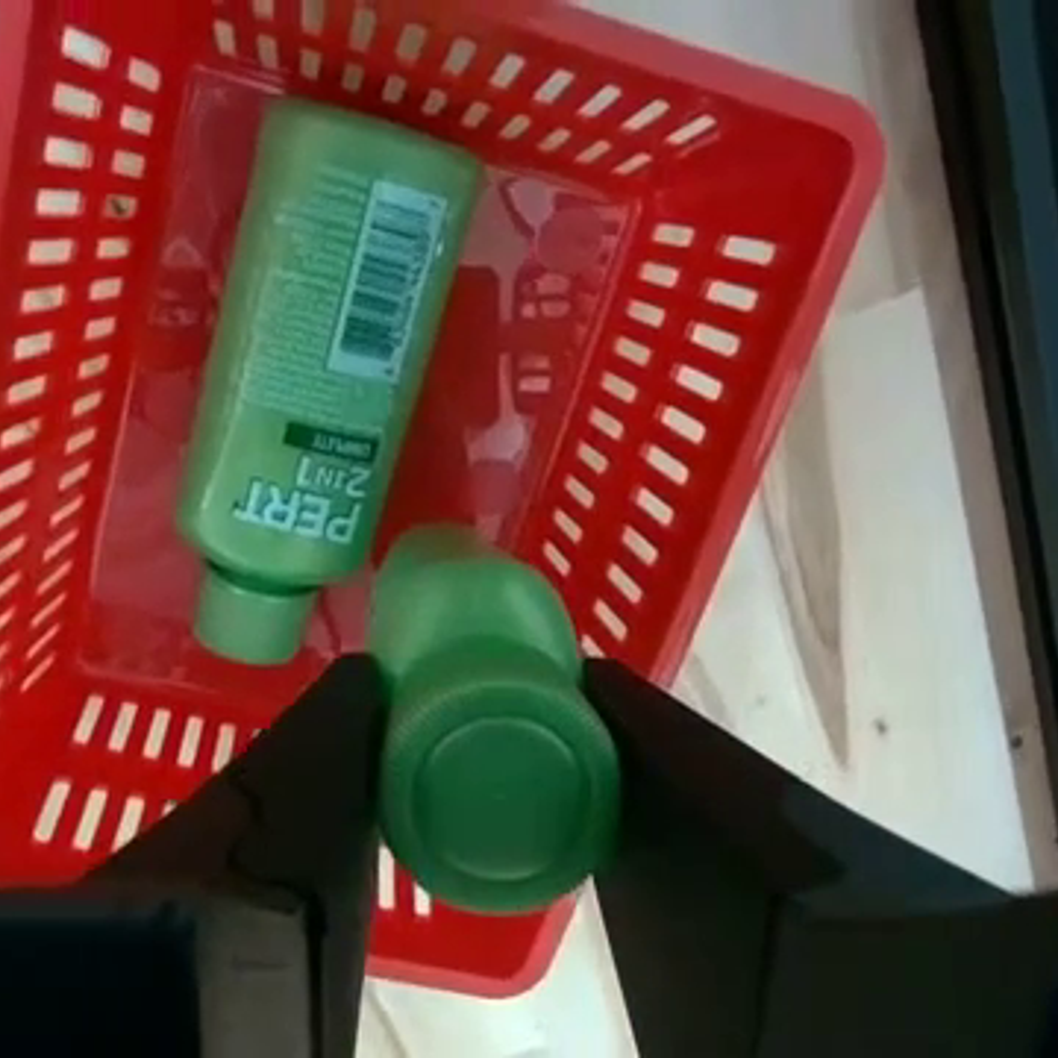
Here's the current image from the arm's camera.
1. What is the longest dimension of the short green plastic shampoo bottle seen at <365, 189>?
9.6 cm
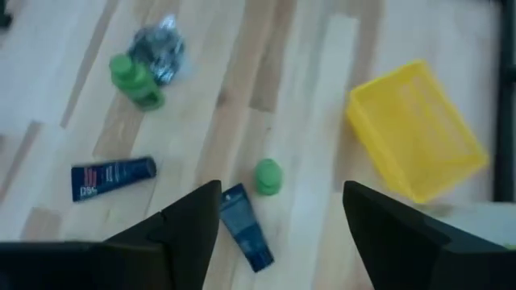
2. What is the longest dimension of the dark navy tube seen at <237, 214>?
10.0 cm
